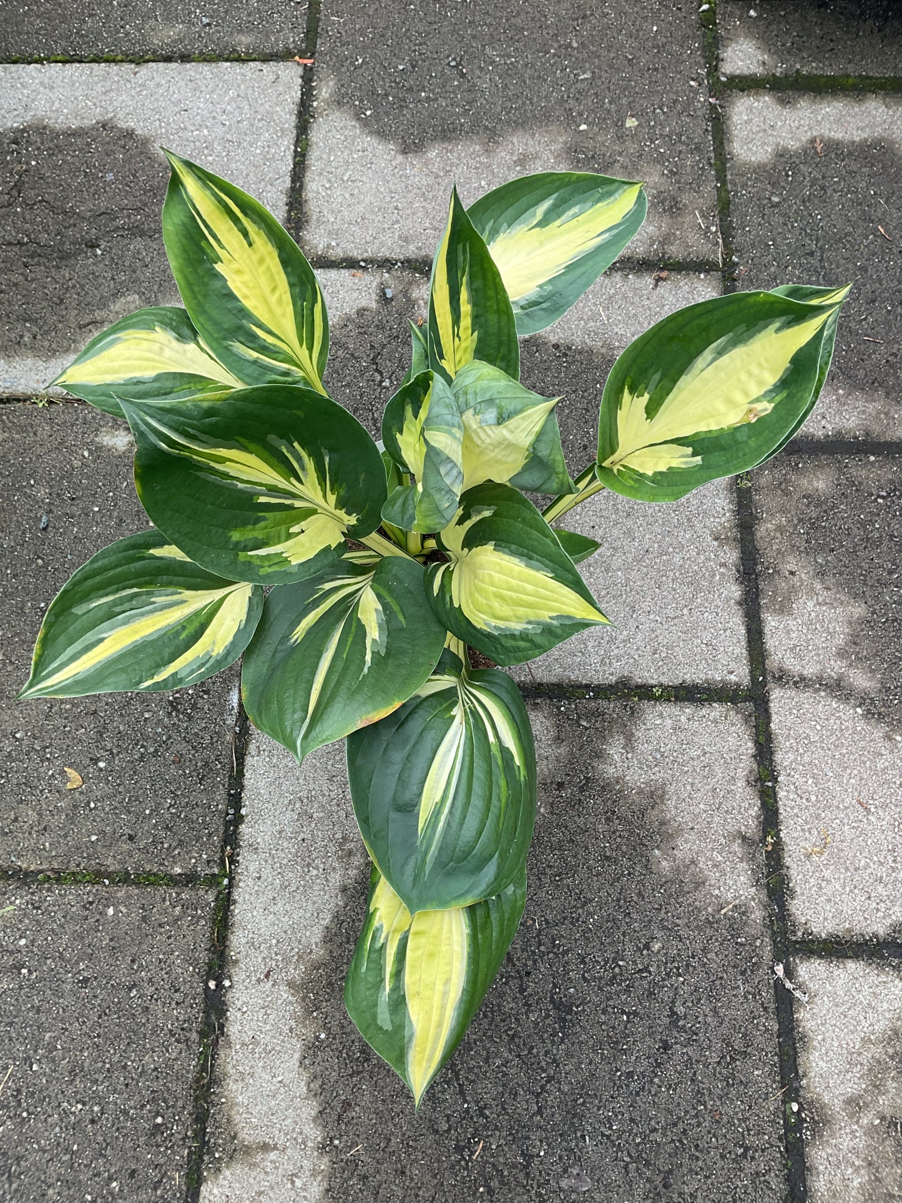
Query: Between the variegated hosta leaf at pixel x=258, y=479 and the concrete paving stone at pixel x=625, y=528, what's closest to the camera?
Result: variegated hosta leaf
Query: In terms of distance from the camera, does the spot at pixel x=867, y=92 exceed the spot at pixel x=766, y=913?
Result: Yes
Query: What's the depth to the spot at pixel x=882, y=347, in centimetres?
Result: 94.6
Query: Work out how far the spot at pixel x=585, y=77 is from the camera's viewpoint. (Unit: centimetres)
Result: 102.8
Query: Work out how far the concrete paving stone at pixel x=625, y=528 is from the variegated hosta leaf at pixel x=258, y=479. (Unit: centimetres)
Result: 40.6
